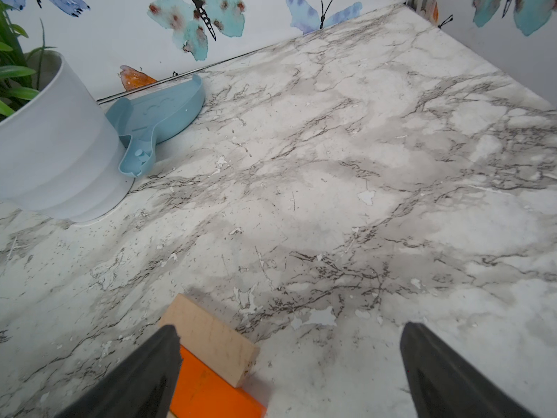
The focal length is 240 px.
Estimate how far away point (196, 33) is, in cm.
39.9
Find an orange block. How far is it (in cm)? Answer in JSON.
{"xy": [205, 398], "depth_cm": 15.2}
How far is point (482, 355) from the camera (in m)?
0.150
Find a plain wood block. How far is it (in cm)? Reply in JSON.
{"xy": [219, 346], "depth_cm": 16.5}
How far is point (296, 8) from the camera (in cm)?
41.0
